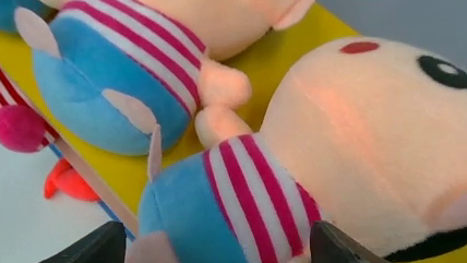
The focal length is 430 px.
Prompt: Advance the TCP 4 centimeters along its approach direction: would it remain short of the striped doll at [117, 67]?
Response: Yes.

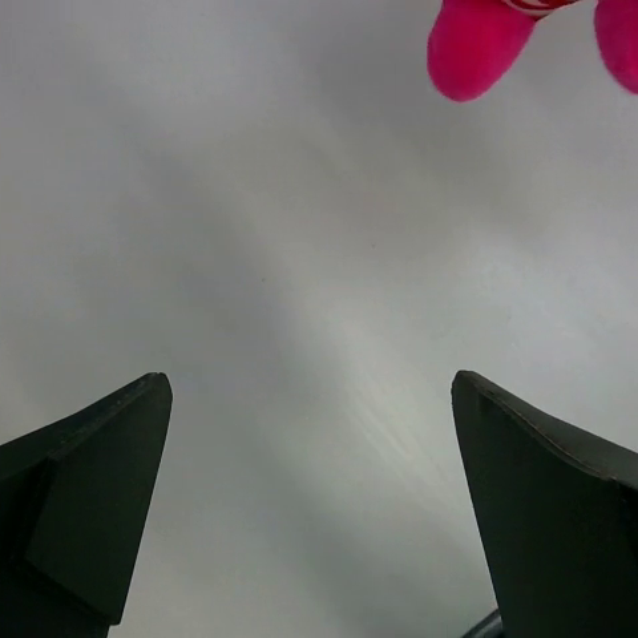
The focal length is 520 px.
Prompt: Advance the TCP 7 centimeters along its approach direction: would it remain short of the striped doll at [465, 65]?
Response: Yes.

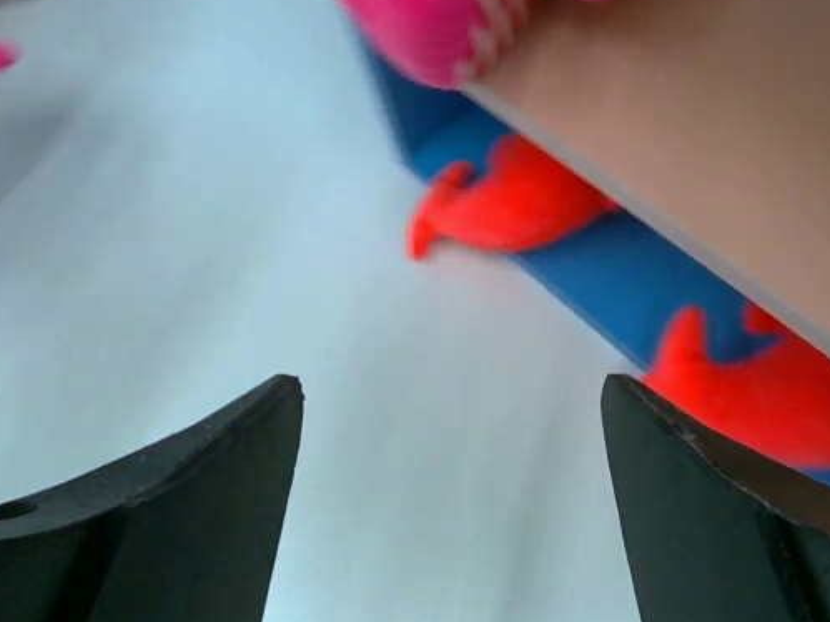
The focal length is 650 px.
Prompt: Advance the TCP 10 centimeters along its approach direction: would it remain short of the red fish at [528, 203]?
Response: Yes.

